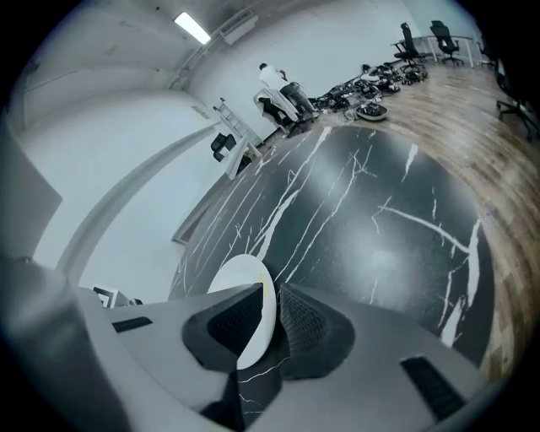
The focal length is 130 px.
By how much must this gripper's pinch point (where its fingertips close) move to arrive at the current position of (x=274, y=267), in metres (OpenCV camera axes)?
(0.011, 0.006, 0.044)

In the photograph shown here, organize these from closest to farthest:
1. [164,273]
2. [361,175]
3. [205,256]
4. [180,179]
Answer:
[361,175] < [205,256] < [164,273] < [180,179]

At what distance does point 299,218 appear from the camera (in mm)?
164

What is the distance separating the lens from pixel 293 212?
0.18 m

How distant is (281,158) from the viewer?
0.31m

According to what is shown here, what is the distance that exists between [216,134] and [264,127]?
1.54 meters

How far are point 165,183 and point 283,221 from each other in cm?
177.2

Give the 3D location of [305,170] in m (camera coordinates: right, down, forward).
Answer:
(0.060, -0.084, 0.213)

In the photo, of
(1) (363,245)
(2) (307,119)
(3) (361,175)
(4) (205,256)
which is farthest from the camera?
(2) (307,119)

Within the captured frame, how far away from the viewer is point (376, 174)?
11.7cm

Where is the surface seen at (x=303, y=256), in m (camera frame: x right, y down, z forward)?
(0.035, 0.041, 0.132)

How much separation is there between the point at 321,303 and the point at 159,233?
1.48 metres

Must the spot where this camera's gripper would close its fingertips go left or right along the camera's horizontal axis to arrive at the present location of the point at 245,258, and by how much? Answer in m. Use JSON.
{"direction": "left", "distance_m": 0.028}

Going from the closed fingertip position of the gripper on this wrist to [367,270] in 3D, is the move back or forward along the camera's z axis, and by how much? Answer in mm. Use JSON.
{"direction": "back", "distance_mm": 22}

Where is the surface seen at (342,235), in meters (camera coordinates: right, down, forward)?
(0.070, 0.017, 0.115)

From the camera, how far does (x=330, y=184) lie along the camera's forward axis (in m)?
0.16

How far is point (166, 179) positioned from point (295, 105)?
8.846 feet

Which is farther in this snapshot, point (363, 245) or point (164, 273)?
point (164, 273)

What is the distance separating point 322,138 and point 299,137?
0.11 meters

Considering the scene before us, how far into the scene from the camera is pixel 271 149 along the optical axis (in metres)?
0.42

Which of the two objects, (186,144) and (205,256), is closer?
(205,256)

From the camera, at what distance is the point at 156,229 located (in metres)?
1.00

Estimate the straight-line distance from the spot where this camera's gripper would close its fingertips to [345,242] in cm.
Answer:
8.3

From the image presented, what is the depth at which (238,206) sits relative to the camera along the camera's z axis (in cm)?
33.2

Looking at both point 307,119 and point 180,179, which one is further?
point 307,119

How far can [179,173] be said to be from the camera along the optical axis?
1507 millimetres

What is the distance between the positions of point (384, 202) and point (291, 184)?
147 mm
